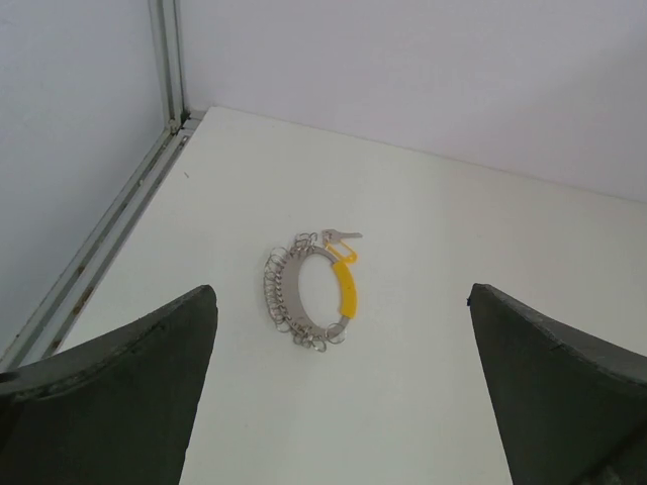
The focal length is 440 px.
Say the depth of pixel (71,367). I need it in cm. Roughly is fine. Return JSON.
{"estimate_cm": 8}
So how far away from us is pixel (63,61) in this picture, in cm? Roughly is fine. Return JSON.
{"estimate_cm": 45}
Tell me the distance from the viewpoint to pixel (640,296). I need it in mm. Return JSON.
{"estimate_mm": 582}
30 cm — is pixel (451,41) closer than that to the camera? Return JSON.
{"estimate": false}
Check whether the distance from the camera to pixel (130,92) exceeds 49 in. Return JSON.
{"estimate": false}
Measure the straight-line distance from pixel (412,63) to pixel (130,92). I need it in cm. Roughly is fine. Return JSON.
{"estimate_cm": 39}
